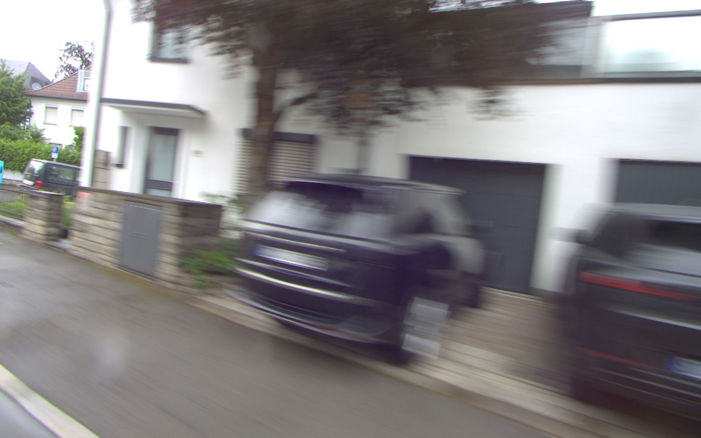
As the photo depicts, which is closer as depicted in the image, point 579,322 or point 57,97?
point 579,322

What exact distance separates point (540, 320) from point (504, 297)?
137 centimetres

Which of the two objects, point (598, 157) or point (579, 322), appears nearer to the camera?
point (579, 322)

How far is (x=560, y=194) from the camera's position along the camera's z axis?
7626 millimetres

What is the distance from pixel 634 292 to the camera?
2889mm

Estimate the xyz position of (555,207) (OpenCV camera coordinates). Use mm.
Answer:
(3815, -210, 7648)

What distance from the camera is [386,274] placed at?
3398mm

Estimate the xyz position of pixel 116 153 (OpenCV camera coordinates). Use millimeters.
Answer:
(-5923, -1602, 10026)

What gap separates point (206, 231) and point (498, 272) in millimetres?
5699

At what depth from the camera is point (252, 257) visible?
11.6 feet

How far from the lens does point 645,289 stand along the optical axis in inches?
113

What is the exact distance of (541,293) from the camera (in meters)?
7.68

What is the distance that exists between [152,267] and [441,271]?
4310 mm

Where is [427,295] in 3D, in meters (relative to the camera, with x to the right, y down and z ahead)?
(0.74, 0.71, 3.93)

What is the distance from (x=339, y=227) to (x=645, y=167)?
6306mm

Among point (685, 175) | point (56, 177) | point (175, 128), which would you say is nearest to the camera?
point (685, 175)

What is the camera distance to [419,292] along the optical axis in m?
3.79

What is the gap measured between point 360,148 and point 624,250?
20.7ft

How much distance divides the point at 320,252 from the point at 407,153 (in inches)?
232

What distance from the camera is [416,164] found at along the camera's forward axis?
8958 millimetres

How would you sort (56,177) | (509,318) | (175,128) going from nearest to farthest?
(509,318) < (175,128) < (56,177)

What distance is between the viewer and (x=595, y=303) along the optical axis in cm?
311

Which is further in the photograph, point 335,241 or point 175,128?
point 175,128
